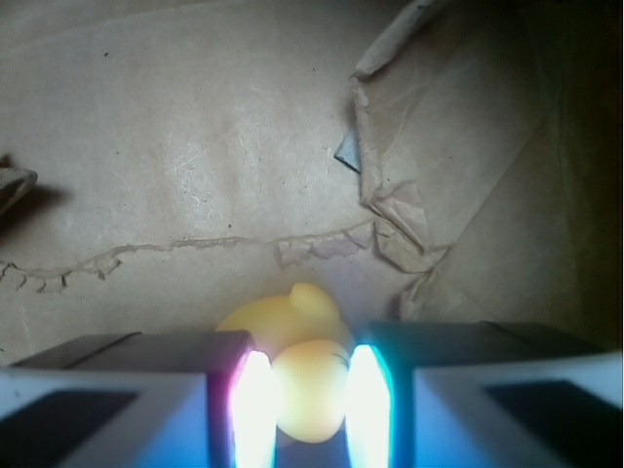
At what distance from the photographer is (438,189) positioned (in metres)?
0.079

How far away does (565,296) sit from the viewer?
79 mm

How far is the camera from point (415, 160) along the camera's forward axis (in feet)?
0.257

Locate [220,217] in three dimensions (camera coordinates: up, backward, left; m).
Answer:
(0.005, -0.079, 0.018)

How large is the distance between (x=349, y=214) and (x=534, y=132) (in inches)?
2.08

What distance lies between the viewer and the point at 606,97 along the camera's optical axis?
0.229ft

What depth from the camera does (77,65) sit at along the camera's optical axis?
77 mm

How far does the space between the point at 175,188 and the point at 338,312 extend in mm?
50

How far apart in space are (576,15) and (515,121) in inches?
1.17

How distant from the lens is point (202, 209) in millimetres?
78

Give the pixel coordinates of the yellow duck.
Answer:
(302, 375)

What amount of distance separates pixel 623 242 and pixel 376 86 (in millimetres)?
77

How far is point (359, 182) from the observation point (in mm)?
80

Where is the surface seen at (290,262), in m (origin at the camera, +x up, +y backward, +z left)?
(-0.006, -0.079, 0.002)

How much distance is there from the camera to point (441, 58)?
7.7 cm
